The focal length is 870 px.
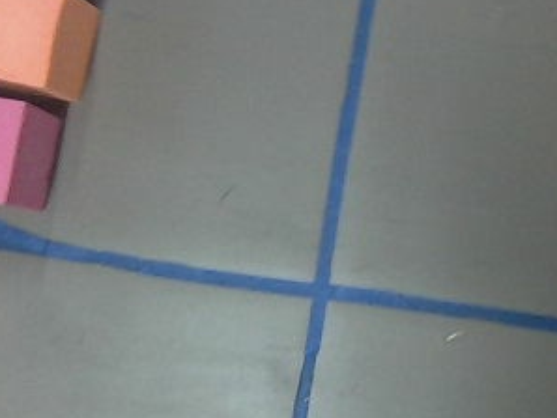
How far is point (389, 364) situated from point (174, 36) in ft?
0.823

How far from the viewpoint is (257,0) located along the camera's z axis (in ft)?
1.850

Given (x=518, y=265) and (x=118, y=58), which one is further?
(x=118, y=58)

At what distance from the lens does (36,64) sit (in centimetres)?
54.2

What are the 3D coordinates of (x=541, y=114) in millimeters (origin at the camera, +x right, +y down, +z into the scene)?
(165, -60, 536)

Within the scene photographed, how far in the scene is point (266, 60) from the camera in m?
0.561

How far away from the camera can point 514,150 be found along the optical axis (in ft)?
1.761

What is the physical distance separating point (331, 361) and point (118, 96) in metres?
0.218

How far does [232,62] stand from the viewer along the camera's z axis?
56.4 centimetres

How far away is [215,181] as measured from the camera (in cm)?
56.2

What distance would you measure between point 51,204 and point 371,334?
22.2 centimetres

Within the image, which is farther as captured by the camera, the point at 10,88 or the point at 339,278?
the point at 10,88

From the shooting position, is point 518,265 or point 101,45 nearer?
point 518,265

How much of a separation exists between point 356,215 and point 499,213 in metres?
0.091

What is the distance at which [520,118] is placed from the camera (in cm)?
53.7

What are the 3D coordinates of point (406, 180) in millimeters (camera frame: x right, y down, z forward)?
(81, -18, 545)

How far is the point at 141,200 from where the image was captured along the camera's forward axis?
1.865 feet

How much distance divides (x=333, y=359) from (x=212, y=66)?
203 mm

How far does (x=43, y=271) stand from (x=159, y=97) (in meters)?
0.134

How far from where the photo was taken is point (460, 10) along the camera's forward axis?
54.6 centimetres

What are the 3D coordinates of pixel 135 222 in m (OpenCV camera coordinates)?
(-0.091, 0.009, 0.568)
